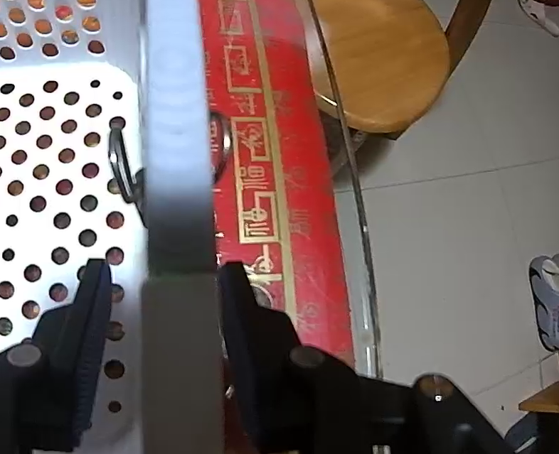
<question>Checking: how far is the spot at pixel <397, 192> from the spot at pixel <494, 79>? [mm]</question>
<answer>about 677 mm</answer>
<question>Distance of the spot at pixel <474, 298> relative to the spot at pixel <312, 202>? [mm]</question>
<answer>about 1051 mm</answer>
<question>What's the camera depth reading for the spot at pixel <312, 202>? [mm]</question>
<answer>about 208 mm</answer>
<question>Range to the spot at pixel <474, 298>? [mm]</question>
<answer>about 1095 mm</answer>
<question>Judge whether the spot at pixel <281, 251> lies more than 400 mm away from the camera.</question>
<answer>no</answer>
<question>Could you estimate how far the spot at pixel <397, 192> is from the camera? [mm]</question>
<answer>about 1130 mm</answer>
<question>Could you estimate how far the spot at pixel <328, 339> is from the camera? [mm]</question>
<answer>about 191 mm</answer>
